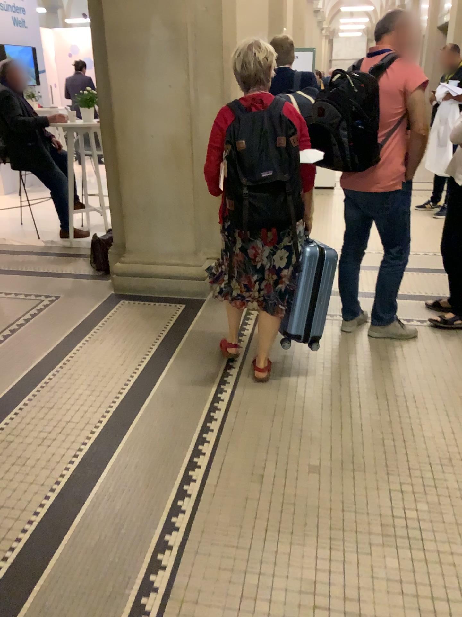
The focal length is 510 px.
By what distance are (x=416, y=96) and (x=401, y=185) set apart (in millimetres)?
455

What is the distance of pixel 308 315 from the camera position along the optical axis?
8.28 feet

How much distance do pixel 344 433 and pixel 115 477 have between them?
3.27ft

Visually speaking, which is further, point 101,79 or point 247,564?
point 101,79

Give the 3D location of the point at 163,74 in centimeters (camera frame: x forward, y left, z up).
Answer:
(325, 43, 146)

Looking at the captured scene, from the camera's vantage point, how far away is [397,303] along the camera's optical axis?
11.6 feet

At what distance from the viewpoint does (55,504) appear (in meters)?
1.92

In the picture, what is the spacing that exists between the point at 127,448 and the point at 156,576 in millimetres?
663

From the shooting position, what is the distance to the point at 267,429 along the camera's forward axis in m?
2.33

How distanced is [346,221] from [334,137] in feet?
1.87

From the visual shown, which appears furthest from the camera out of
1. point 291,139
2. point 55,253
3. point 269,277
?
point 55,253

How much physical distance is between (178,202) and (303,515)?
93.2 inches

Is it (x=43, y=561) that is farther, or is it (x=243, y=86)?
(x=243, y=86)

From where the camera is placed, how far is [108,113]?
3422mm

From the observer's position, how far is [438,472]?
2053 millimetres

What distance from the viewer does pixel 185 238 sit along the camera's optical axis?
3695 mm

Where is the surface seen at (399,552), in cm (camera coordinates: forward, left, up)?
(170, -55, -81)

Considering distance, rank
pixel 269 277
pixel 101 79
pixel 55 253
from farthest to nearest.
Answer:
pixel 55 253 → pixel 101 79 → pixel 269 277

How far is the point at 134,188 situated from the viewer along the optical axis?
11.7 ft

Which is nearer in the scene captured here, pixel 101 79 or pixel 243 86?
pixel 243 86

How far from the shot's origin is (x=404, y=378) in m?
2.69

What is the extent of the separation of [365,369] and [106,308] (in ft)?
6.04

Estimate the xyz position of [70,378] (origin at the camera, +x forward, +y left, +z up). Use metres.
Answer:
(2.74, 0.86, -0.38)
